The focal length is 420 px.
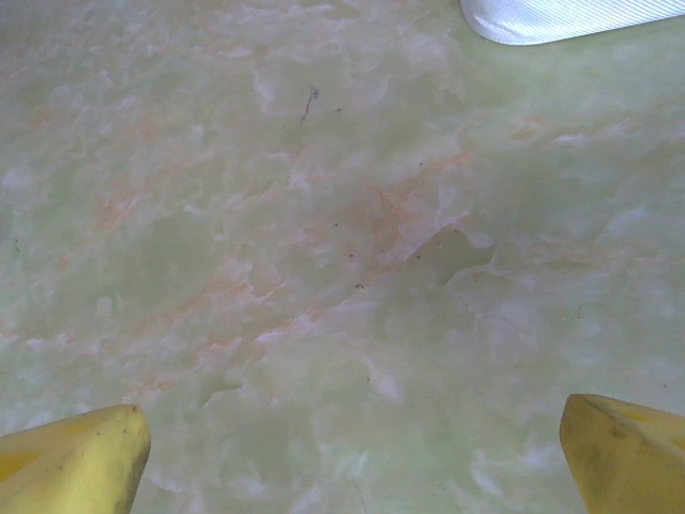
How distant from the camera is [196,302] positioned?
0.26 metres

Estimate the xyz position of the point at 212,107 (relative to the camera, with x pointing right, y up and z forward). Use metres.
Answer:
(-0.099, 0.112, 0.308)

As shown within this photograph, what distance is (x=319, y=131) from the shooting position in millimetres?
277

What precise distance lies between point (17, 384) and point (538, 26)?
0.40 m

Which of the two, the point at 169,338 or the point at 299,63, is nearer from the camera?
the point at 169,338

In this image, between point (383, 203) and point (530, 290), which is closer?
point (530, 290)

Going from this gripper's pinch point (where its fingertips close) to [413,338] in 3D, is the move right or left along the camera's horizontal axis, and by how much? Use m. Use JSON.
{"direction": "right", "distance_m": 0.035}

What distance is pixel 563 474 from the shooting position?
7.40 inches

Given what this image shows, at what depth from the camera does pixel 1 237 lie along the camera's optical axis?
32.7 cm

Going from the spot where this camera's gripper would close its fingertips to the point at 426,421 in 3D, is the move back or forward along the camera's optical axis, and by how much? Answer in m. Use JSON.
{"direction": "forward", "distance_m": 0.116}

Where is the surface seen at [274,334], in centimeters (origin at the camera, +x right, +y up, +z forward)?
(-4.1, -4.5, 24.4)

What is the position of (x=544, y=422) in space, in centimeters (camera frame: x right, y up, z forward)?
(9.4, -7.8, 19.6)

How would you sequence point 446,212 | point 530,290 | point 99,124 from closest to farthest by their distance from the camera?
point 530,290, point 446,212, point 99,124

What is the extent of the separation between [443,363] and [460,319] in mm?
25

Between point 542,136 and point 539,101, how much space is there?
0.93 inches

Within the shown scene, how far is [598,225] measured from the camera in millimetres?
215

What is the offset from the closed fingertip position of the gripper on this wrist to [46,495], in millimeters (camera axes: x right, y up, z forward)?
(-49, -1, -28)

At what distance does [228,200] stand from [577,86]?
8.88 inches

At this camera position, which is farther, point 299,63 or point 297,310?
point 299,63

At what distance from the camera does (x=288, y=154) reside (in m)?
0.28

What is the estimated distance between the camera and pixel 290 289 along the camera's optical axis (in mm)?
249

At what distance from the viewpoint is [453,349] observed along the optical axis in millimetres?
216

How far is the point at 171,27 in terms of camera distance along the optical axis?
347mm

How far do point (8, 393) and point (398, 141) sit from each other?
310 millimetres

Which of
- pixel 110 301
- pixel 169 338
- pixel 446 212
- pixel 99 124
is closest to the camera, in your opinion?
pixel 446 212

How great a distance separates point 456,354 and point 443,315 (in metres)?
0.02

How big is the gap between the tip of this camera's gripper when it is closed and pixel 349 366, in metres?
0.14
